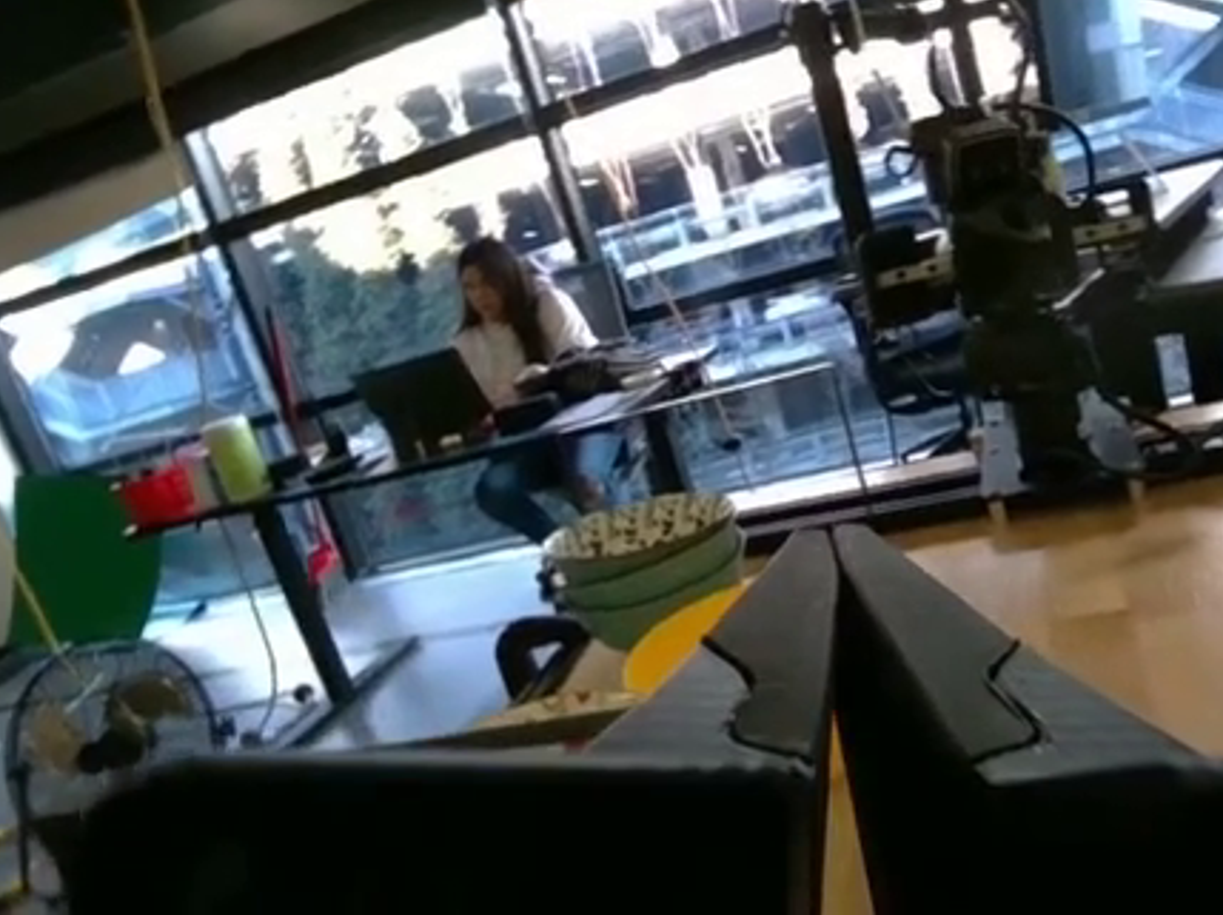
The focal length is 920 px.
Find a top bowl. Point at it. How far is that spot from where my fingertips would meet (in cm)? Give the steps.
Where the fingertips would meet: at (835, 572), depth ≈ 11.0 cm
Top bowl: at (631, 534), depth ≈ 58.8 cm
Ahead = object depth - fingertip depth = 58.8 - 11.0 = 47.8 cm
Right of the fingertips ≈ -8.6 cm
Down from the fingertips ≈ 6.0 cm
Straight-line distance = sqrt(ahead^2 + right^2 + down^2) = sqrt(47.8^2 + (-8.6)^2 + 6.0^2) = 48.9 cm
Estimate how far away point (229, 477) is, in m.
2.485
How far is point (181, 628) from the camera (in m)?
3.891
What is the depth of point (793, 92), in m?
3.202
